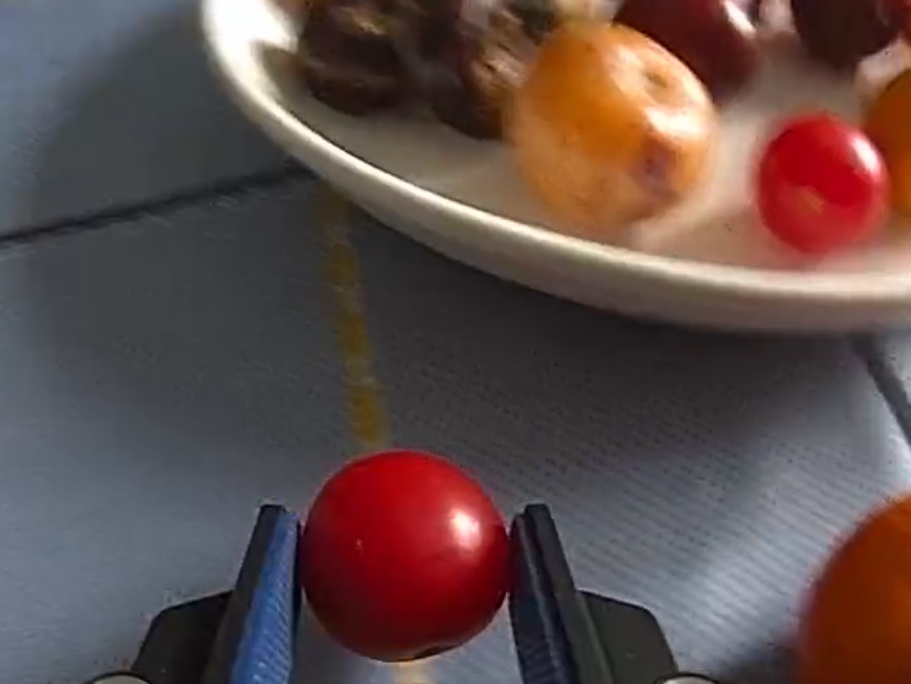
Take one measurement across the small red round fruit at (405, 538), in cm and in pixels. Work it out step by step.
Real size ~ 2.9 cm
Endpoints: (405, 450), (405, 663)
Size in the image = 663 - 450 = 213 px
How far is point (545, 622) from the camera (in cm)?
9.3
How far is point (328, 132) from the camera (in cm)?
20.6
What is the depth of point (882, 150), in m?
0.176
